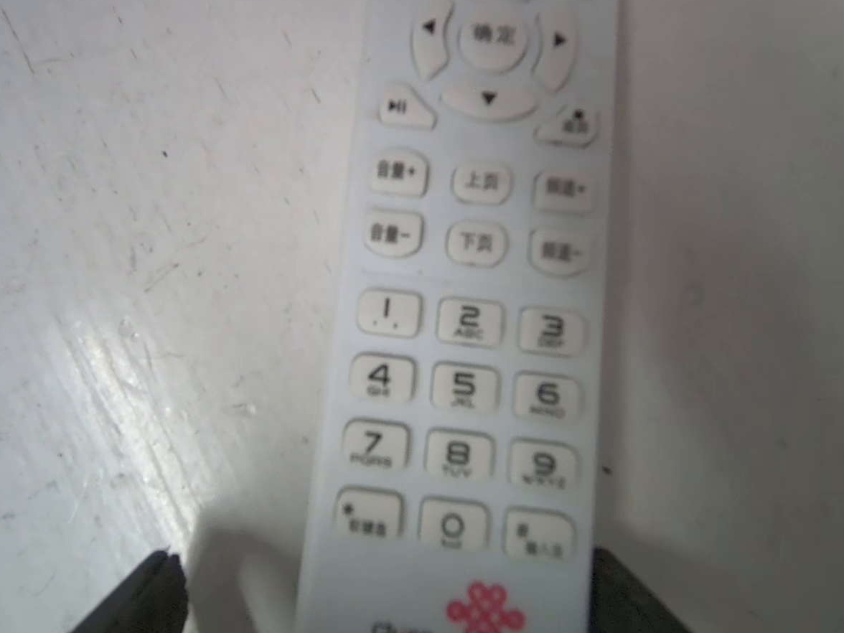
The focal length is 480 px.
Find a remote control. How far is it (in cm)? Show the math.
Position in the image: (443, 584)
Edge pixels: (338, 288), (603, 302)
Size in pixels = √((603 - 338)² + (302 - 288)²) = 265 px
Physical size ≈ 4.8 cm
Depth = focal length × physical size / size in pixels = 480 × 4.8 / 265 = 8.7 cm
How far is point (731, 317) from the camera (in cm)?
10.3
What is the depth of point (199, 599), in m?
0.102
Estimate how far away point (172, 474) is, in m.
0.103
